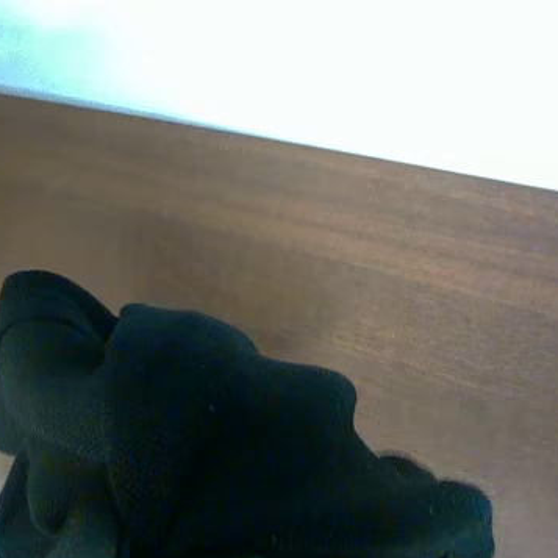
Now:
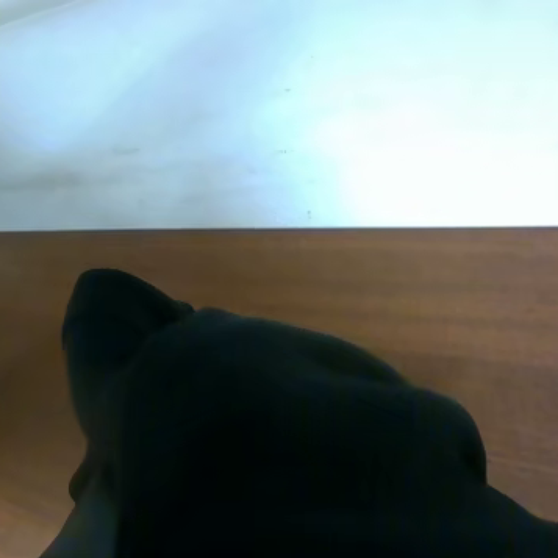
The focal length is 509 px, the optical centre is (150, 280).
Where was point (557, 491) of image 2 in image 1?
[374, 367]
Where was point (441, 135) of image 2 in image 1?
[365, 56]
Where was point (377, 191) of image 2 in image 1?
[302, 103]
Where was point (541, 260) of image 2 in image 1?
[416, 192]
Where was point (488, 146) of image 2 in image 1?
[399, 75]
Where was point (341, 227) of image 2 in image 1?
[265, 134]
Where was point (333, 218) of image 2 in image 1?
[260, 123]
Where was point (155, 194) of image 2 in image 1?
[101, 65]
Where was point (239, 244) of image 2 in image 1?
[171, 133]
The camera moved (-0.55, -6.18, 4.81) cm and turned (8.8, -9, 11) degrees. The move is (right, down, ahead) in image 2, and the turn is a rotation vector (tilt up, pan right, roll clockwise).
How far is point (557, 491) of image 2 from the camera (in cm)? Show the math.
In image 1: (374, 367)
Lens distortion: too large to triangulate
Estimated depth: about 41.3 cm
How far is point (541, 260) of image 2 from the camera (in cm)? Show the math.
In image 1: (416, 192)
Lens distortion: too large to triangulate
Estimated depth: about 49.9 cm
